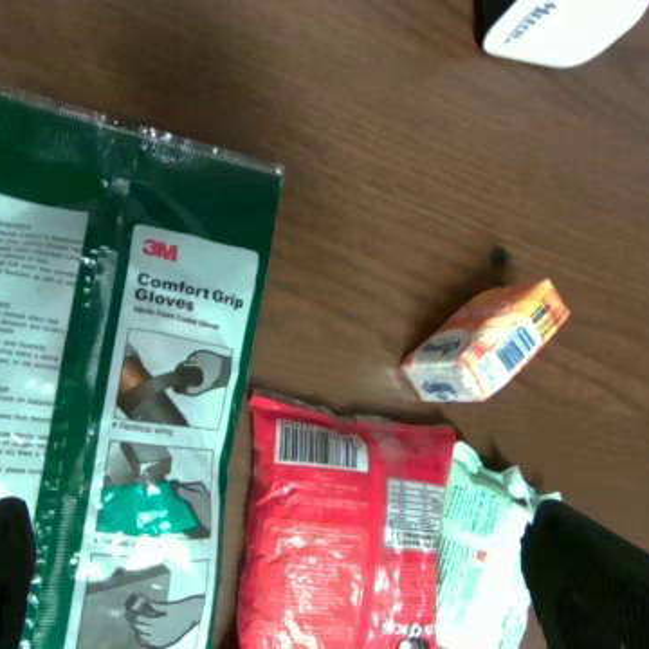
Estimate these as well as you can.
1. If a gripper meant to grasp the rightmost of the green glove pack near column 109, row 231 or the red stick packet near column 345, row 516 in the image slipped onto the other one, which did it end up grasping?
the green glove pack
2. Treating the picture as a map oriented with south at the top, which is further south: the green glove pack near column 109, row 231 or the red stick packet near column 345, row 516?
the green glove pack
